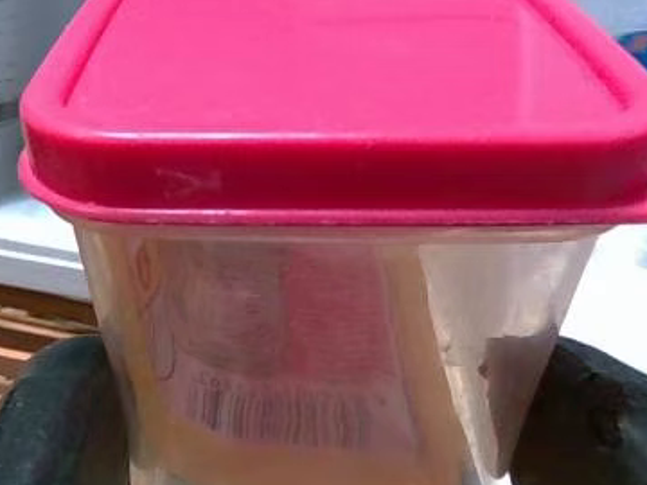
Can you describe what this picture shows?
A clear plastic container with a bright pink lid sits between two dark gripper fingers, and something with a barcode can be seen through its side.
depth of the surface at 153,167
Answer in inches.
about 2.5 in
Farther one, the surface at 531,442 or the surface at 130,175?
the surface at 531,442
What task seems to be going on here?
The gripper seems to be holding or grasping a plastic container.
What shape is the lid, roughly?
Rectangular with rounded corners
Who's closer to the camera, the pink-lidded container at 342,225 or the surface at 256,378?
the pink-lidded container at 342,225
Tell me which of the surface at 148,132 and the surface at 351,45 sits nearer to the lens.
the surface at 148,132
